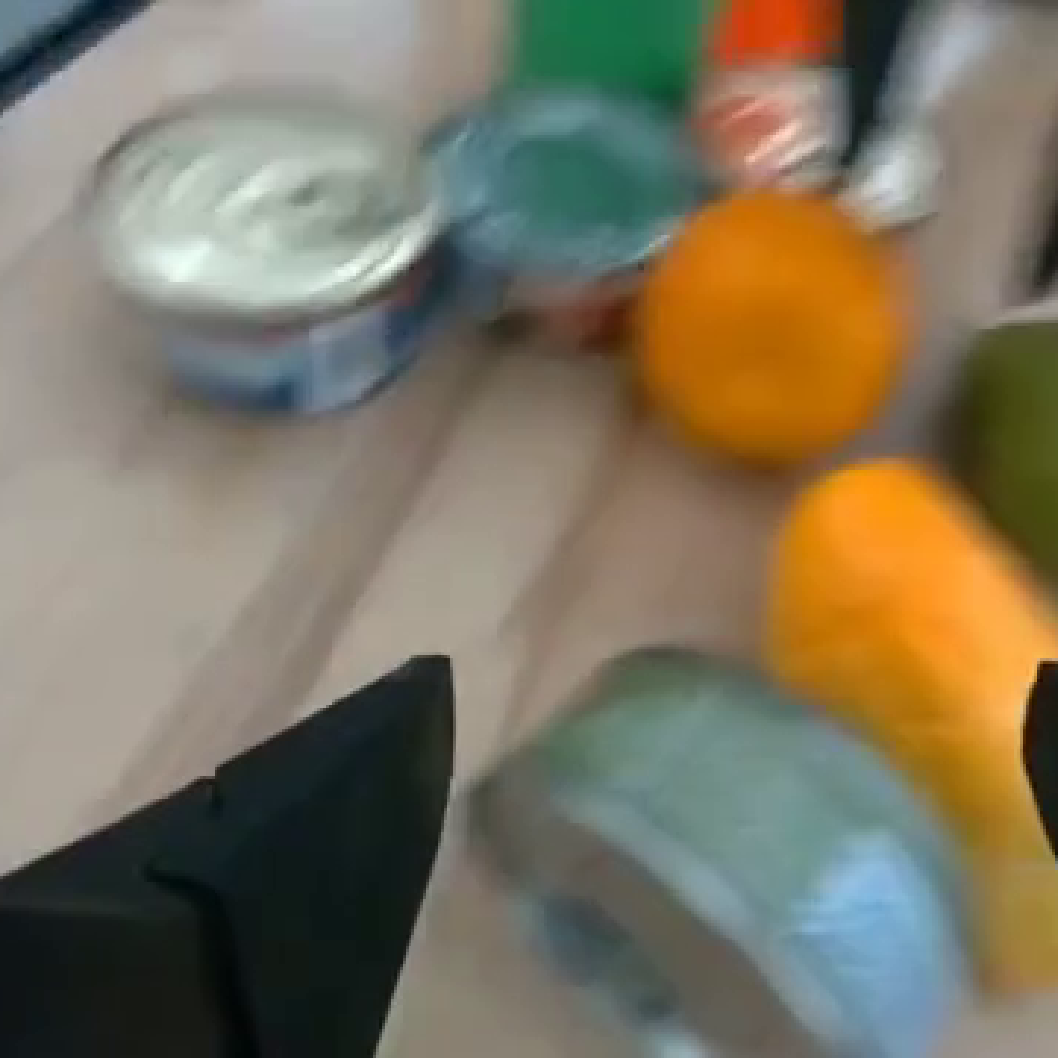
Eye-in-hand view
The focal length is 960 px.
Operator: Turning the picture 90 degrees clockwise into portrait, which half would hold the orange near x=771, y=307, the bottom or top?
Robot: bottom
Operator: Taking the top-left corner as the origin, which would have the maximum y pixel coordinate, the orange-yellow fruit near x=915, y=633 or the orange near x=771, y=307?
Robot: the orange-yellow fruit
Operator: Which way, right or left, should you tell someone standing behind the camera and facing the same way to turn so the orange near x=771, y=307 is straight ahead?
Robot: right
